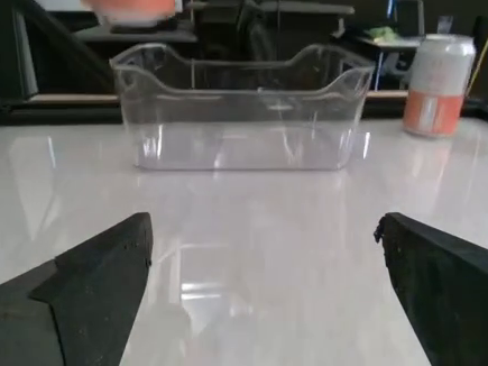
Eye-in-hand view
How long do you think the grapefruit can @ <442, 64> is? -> 12.1 centimetres
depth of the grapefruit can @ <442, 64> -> 42.9 centimetres
